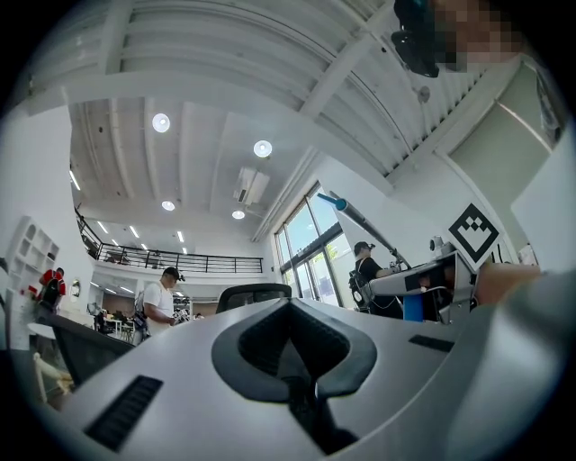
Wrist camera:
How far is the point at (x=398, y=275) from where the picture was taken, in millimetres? ~146 millimetres
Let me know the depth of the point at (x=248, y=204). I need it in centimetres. ~510.8 centimetres
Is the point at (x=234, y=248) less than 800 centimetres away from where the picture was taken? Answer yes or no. yes
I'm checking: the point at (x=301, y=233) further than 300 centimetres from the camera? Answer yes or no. yes
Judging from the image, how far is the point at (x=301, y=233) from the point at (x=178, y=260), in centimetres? ~487.5 centimetres
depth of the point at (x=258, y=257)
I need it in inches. ~243.1 inches
